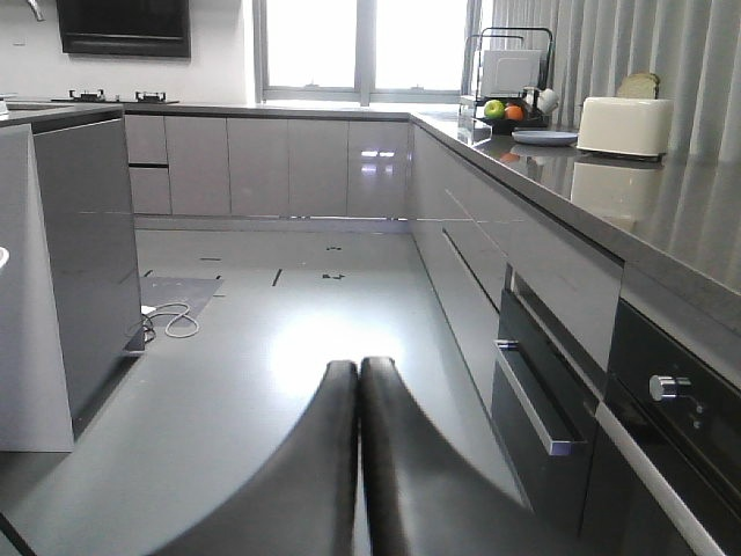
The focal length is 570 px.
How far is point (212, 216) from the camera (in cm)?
394.9
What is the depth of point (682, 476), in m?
0.671
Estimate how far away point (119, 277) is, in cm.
196.7
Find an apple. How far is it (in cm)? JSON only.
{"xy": [494, 107], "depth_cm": 219.7}
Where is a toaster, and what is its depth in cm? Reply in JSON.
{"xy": [631, 127], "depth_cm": 153.0}
